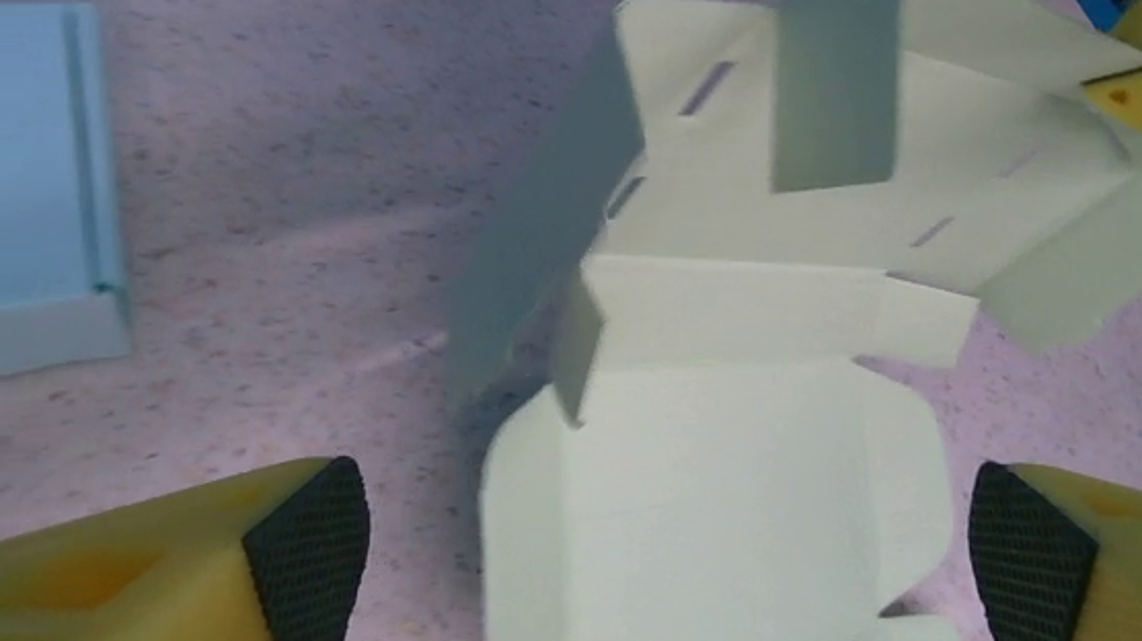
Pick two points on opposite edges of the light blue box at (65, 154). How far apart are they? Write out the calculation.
Actual span ≈ 11.2 cm
Edge pixels: (65, 5), (65, 362)
Span in the image = 362 - 5 = 357 px
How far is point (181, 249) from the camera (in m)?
0.274
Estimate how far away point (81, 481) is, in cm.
23.4
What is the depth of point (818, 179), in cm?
17.7
